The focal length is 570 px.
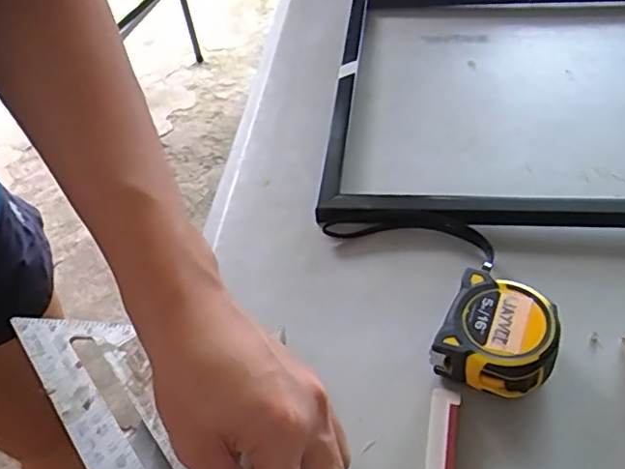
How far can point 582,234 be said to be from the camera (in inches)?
16.58

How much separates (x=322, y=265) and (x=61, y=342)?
184 millimetres

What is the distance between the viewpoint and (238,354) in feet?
0.894

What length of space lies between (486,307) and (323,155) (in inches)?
8.57

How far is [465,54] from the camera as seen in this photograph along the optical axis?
1.989 ft

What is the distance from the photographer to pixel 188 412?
0.268 meters

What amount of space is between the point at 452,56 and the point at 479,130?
13.0 centimetres

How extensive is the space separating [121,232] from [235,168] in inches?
9.33

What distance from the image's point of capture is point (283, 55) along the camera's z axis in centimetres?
63.4

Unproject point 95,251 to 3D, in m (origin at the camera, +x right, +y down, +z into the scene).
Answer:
(-0.546, 0.043, 1.446)

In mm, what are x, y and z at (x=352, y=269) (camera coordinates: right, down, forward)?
(30, 26, 422)

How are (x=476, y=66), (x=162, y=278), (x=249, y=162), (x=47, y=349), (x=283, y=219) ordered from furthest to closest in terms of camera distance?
(x=476, y=66)
(x=249, y=162)
(x=283, y=219)
(x=47, y=349)
(x=162, y=278)

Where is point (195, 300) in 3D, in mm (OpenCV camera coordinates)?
(-58, 32, 284)

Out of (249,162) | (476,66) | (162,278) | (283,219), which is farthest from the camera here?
(476,66)

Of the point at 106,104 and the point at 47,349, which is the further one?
the point at 47,349

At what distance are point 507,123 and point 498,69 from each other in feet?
0.308

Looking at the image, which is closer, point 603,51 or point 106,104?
point 106,104

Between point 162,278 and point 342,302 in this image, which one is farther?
point 342,302

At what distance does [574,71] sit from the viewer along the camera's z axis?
567 millimetres

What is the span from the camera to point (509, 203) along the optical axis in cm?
43.4

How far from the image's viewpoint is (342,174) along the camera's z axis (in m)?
0.476

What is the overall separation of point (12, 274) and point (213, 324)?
314mm

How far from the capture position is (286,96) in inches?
22.76
